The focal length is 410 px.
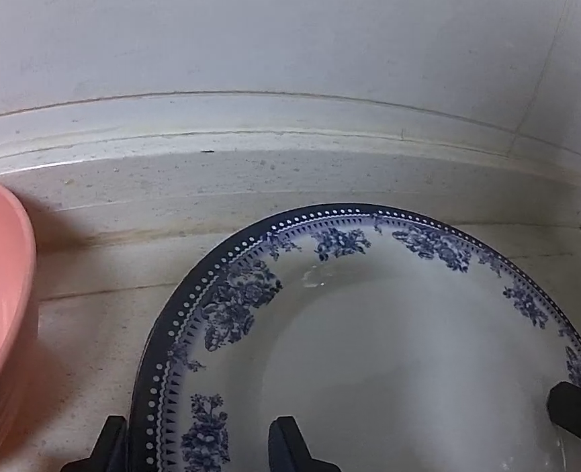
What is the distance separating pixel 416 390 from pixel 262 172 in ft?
0.367

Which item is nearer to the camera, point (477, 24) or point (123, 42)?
point (123, 42)

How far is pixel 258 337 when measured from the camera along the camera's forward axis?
14.3cm

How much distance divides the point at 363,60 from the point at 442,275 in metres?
0.106

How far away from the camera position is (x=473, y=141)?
223mm

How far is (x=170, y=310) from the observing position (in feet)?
0.432

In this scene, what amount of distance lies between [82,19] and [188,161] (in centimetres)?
7.3

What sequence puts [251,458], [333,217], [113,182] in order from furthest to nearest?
[333,217] > [113,182] > [251,458]

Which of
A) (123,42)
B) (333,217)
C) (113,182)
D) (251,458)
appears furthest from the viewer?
(333,217)

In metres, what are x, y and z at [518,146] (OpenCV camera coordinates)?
(0.153, -0.066, 0.240)

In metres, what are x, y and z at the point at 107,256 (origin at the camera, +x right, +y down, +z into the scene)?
(-0.077, 0.007, 0.162)

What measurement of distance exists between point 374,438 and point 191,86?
0.500 feet

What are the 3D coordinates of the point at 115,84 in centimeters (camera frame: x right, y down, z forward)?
(-6.5, -6.4, 14.7)

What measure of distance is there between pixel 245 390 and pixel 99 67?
13.2cm

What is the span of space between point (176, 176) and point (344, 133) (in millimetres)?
79

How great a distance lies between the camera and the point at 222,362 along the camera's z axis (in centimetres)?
12.8

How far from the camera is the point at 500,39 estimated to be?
0.609 feet

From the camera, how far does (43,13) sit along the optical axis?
0.115 meters

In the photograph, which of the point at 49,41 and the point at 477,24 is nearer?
the point at 49,41

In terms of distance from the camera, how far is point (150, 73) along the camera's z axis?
0.149 m

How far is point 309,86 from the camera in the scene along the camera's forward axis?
0.585 ft

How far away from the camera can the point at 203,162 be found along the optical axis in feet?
0.550
